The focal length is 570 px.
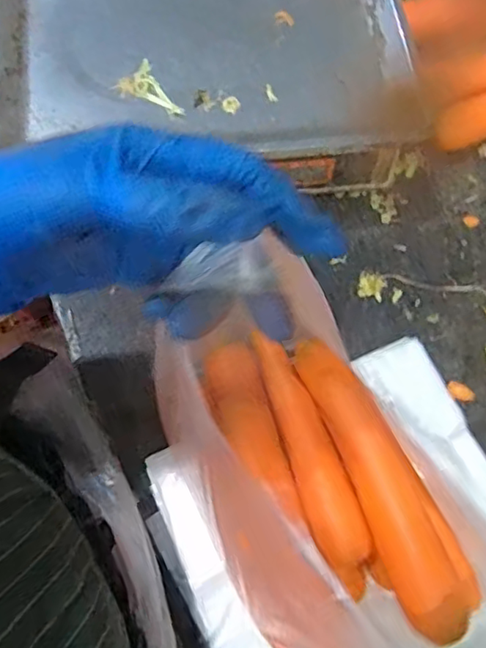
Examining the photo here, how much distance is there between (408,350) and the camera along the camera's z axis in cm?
47.6

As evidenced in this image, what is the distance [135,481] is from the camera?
0.45 meters

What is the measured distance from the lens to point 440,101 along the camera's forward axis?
486 mm

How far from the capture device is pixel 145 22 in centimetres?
42.8

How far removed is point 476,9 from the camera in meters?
0.53

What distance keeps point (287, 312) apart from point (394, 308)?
30.3 cm

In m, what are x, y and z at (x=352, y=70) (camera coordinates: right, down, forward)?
(0.086, -0.205, 0.432)

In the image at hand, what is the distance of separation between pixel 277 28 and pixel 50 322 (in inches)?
16.19

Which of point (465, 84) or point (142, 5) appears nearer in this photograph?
point (142, 5)

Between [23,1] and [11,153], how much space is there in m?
0.34

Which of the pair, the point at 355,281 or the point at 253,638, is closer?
the point at 253,638

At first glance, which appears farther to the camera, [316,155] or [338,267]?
[338,267]

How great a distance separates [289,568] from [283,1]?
17.11 inches

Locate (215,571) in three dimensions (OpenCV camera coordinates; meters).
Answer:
(-0.023, 0.166, 0.432)

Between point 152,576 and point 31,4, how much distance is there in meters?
0.44

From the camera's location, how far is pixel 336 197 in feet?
1.67

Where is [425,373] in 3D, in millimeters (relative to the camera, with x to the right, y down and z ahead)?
(138, 32, 471)

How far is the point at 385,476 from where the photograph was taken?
0.39m

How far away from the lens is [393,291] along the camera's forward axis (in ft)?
1.62

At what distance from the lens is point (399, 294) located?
0.49 m

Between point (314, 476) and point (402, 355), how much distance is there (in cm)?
13.1
